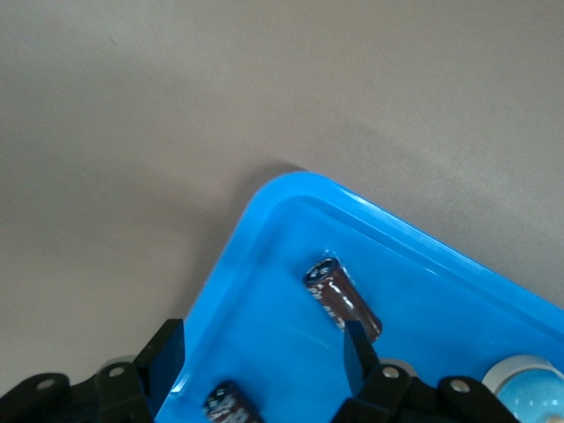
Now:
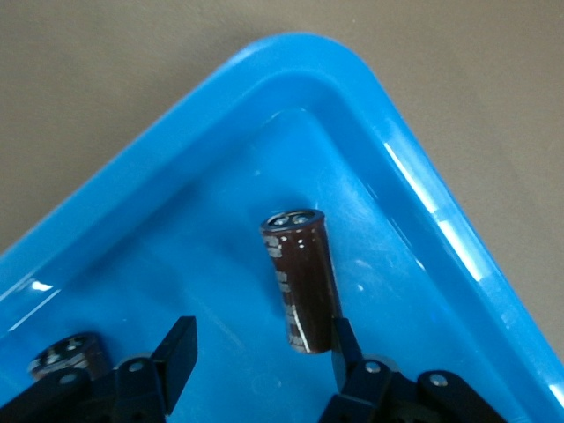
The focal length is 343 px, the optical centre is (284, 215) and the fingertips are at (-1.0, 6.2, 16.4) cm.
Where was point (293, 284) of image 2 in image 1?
[335, 310]
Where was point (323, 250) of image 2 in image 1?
[346, 282]
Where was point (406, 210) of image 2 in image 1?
[387, 239]
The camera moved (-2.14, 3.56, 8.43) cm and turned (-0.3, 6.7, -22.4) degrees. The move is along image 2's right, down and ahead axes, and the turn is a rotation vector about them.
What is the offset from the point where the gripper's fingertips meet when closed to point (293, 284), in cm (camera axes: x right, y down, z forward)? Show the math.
In image 1: (335, 310)
Lens distortion: small
Without the rotation = (335, 310) rotated by (0.3, -6.7, 22.4) degrees = (256, 312)
Parallax in x = 256 - 293 = -37 px
Pixels from centre = 256 - 284 = -28 px
Depth = (focal length × move right - pixels from centre × move ahead) / parallax = (343 × (-2.14) - (-28) × 8.43) / (-37) = (-734.02 - (-236.04)) / (-37) = -497.98 / (-37) = 13.5 cm
Right of the camera = (x - centre x) × depth / focal length = (293 - 284) × 13.5 / 343 = 0.4 cm
Down from the camera = (y - centre y) × depth / focal length = (284 - 215) × 13.5 / 343 = 2.7 cm
Offset = (right, down, depth) - fingertips = (0.4, 2.7, 13.5) - (-1.0, 6.2, 16.4) = (1.4, -3.5, -2.9) cm
If I closed now, would that point be between the fingertips? no
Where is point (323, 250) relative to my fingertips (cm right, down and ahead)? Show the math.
In image 1: (346, 282)
Lens distortion: small
Without the rotation = (346, 282) rotated by (0.3, -6.7, 22.4) degrees = (277, 290)
Parallax in x = 277 - 323 = -46 px
Pixels from centre = 277 - 284 = -7 px
Depth = (focal length × move right - pixels from centre × move ahead) / parallax = (343 × (-2.14) - (-7) × 8.43) / (-46) = (-734.02 - (-59.01)) / (-46) = -675.01 / (-46) = 14.7 cm
Right of the camera = (x - centre x) × depth / focal length = (323 - 284) × 14.7 / 343 = 1.7 cm
Down from the camera = (y - centre y) × depth / focal length = (250 - 215) × 14.7 / 343 = 1.5 cm
Offset = (right, down, depth) - fingertips = (1.7, 1.5, 14.7) - (-1.0, 6.2, 16.4) = (2.7, -4.7, -1.7) cm
If I closed now, would that point be between the fingertips? no
